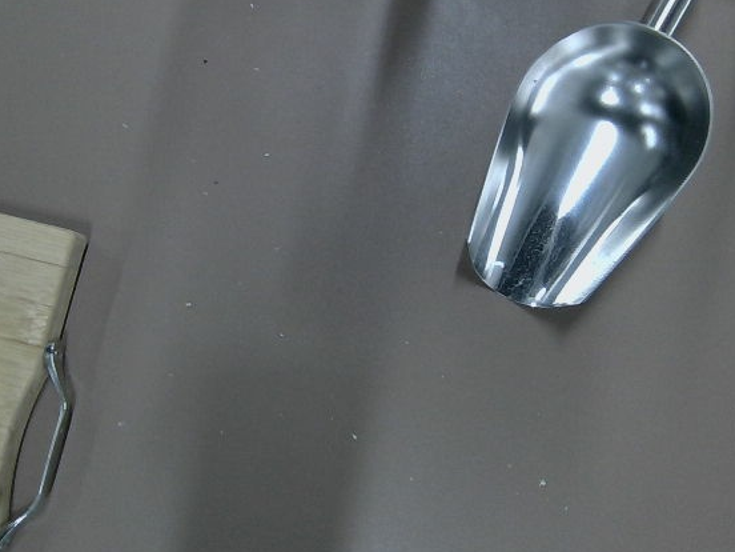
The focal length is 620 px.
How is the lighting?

The light is fairly dim, with soft shadows on the surface and bright reflections on the metal.

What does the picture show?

A shiny metal scoop and part of a light wooden board with a metal handle rest on a grey-brown surface.

Measure how far point [581, 235] and the metal scoop at [590, 188] are from each other. In millimetres, please. Roughly is fine.

24

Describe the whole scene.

A plain grey-brown surface is scattered with small light specks and a few dark ones. A shiny metal scoop lies at the upper right, its handle running out of the top of the frame. At the left edge is part of a pale wooden board with a curved edge and a thin metal handle.

how far is point [147, 440] from point [219, 15] in real life
In millimetres, please. Roughly is fine.

249

Give me the direct distance from point [462, 0] to point [713, 491]. In millimetres, please. Roughly is fine.

304

What's the range from the camera to the metal scoop at [590, 188]? In millimetres, please. Roughly is fine.

316

